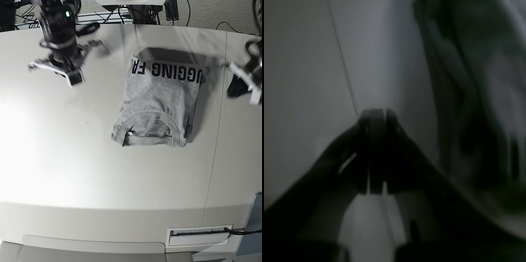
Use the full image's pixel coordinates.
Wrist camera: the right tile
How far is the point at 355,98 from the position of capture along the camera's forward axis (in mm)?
168

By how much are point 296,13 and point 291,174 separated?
0.142m

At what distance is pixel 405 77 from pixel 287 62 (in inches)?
4.06

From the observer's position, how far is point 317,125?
156mm

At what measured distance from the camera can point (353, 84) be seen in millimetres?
170

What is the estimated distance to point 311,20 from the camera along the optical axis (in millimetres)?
172

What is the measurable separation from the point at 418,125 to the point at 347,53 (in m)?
0.090

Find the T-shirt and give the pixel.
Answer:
(522, 91)

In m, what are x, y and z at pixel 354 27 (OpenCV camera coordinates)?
(-0.038, -0.096, 0.181)

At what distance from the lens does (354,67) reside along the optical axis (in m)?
0.173

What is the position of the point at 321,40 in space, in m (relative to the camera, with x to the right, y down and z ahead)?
(-0.065, -0.081, 0.171)

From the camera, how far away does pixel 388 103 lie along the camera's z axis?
174 millimetres

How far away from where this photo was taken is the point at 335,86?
166 millimetres

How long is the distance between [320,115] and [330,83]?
30 millimetres

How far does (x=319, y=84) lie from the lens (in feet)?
0.535
